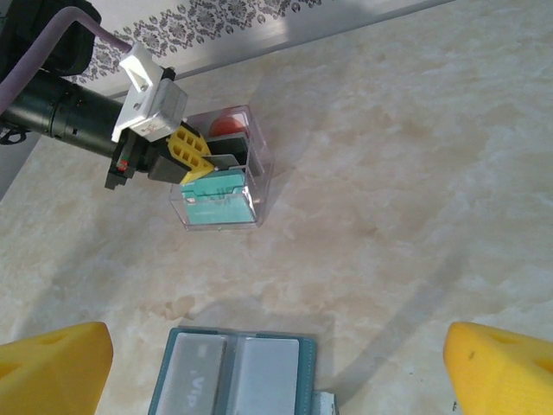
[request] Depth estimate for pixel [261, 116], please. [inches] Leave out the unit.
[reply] 19.2
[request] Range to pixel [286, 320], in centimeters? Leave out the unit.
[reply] 31.9
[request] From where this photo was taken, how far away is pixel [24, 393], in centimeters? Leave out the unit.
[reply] 6.3
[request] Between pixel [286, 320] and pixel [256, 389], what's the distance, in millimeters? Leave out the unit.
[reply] 64
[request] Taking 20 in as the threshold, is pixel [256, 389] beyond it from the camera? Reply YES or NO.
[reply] NO
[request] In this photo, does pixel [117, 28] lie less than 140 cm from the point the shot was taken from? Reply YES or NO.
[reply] YES
